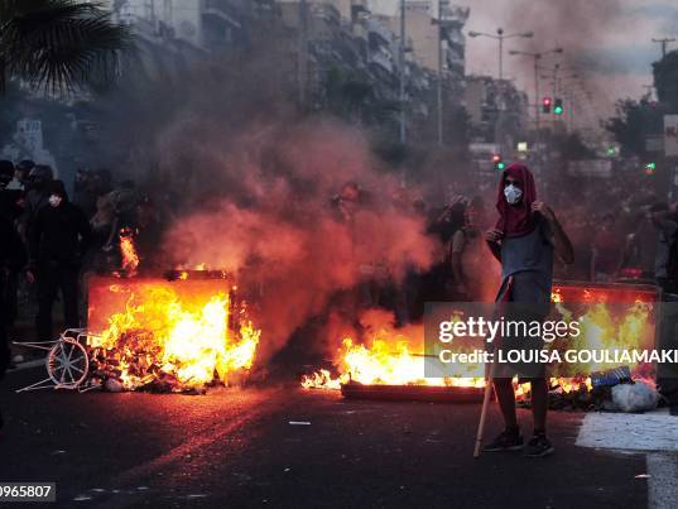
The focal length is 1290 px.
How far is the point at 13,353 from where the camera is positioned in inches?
517

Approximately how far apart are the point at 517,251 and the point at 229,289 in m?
3.52

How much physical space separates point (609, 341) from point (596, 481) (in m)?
3.34

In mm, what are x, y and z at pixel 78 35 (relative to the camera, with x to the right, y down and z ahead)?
(-2959, -2485, 14670)

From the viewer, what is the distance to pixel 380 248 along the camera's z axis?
13558 millimetres

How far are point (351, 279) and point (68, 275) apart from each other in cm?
299

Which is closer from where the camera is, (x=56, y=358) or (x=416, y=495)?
(x=416, y=495)

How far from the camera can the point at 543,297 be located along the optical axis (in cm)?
753

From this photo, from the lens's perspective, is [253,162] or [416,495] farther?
[253,162]

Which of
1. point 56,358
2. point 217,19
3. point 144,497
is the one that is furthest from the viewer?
point 217,19

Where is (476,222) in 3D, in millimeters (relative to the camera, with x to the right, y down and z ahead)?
(1311, -301, 12235)

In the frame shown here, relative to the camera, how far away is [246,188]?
49.3 feet

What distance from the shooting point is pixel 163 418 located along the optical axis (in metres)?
8.63

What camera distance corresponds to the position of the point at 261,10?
156 ft

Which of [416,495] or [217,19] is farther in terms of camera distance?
[217,19]

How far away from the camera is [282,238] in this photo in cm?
1353

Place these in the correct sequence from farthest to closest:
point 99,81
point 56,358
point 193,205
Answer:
1. point 99,81
2. point 193,205
3. point 56,358

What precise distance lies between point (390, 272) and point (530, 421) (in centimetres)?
496

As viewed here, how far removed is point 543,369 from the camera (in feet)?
24.2

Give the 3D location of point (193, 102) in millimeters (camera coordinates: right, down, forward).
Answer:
(-2388, -2493, 21187)

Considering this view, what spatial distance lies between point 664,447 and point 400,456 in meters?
1.64

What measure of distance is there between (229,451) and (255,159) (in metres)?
9.10

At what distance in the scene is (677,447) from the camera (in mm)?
7698
